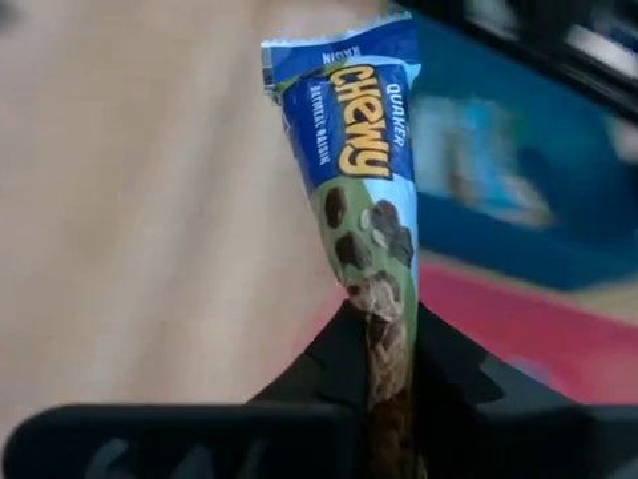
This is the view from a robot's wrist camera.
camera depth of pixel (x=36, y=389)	8.0 inches.
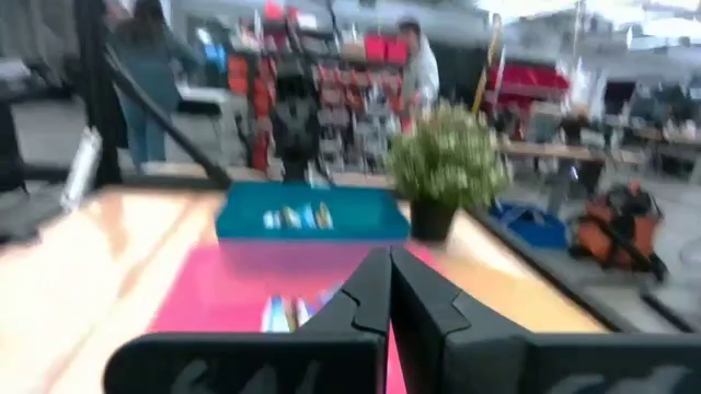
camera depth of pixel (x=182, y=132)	26.2 inches.
